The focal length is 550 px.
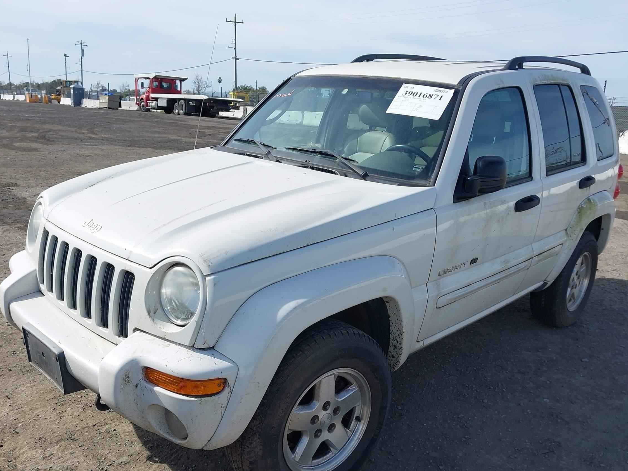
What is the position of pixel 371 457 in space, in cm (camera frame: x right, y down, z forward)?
(31, 118, 293)

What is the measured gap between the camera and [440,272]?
2964mm

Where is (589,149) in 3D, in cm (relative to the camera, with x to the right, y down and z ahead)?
(209, -65, 424)

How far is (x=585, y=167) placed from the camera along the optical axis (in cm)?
417

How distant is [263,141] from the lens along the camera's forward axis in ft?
12.1

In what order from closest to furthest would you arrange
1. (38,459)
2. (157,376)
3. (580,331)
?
1. (157,376)
2. (38,459)
3. (580,331)

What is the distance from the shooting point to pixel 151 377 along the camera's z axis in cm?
209

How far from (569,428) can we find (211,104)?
3441 centimetres

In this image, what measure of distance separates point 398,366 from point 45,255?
192cm

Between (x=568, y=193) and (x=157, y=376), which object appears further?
(x=568, y=193)

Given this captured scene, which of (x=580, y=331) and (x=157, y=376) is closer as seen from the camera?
(x=157, y=376)

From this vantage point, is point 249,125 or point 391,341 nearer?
point 391,341

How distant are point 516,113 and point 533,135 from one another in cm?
21

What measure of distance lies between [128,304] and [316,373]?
835 millimetres

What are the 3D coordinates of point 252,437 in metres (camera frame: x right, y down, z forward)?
(-0.25, 0.81, 2.21)

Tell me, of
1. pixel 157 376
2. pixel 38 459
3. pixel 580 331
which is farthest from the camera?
pixel 580 331

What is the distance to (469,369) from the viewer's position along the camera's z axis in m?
3.91

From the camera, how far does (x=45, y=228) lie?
2.84 meters

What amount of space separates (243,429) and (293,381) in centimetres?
27

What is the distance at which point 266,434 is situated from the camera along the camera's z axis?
87.5 inches

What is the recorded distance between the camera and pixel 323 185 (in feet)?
9.27

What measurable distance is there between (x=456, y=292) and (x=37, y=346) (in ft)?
7.09

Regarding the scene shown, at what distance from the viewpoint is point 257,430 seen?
221cm
